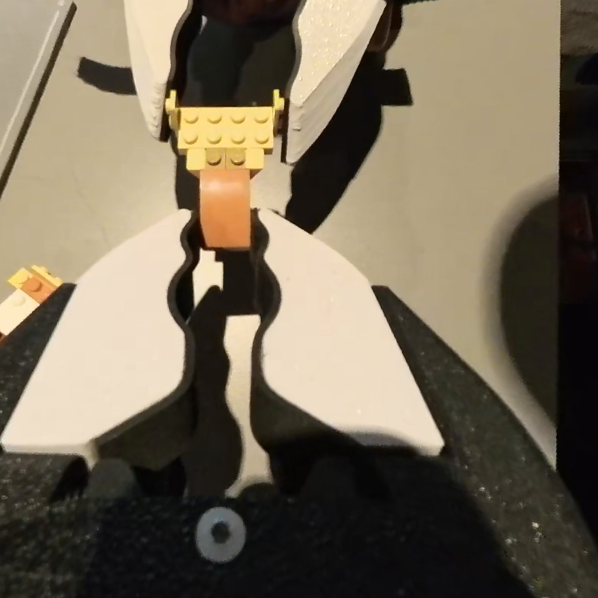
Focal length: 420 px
Depth of point (57,340) from the viewer? [centimeters] -> 7.5 cm
Next: point (146,413) or point (558,46), which is closer to the camera? -> Point (146,413)
is point (121,468) nearer to camera compared to point (339,158)
Write 1 for yes and 0 for no. -> 1
What depth would a depth sensor at the camera report for point (31,41)? [centimeters] -> 19.7 cm
Judge whether point (348,278) lies more than 18 cm away from the camera. Write 1 for yes and 0 for no. -> 0
Q: distance between point (558,46) and point (121,468)? [centimeters] -> 28.4 cm
Straight-line distance, point (146,413) to point (339,158)? [centimeters] -> 17.3 cm
